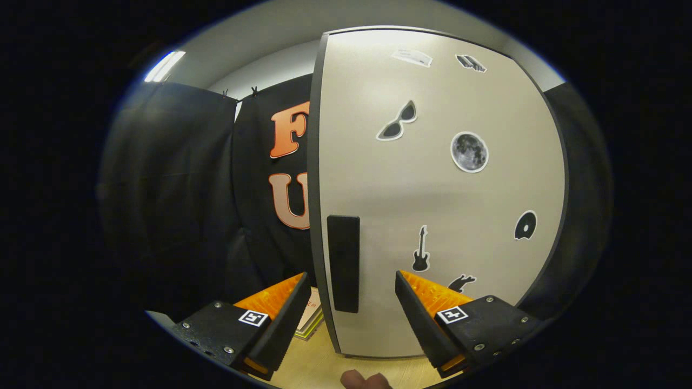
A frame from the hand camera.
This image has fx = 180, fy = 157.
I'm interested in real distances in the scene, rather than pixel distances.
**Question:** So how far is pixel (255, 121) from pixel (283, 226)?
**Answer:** Around 71.4 centimeters.

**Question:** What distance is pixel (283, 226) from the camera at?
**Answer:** Around 80.7 centimeters.

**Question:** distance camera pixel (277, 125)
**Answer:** Around 75.3 centimeters.

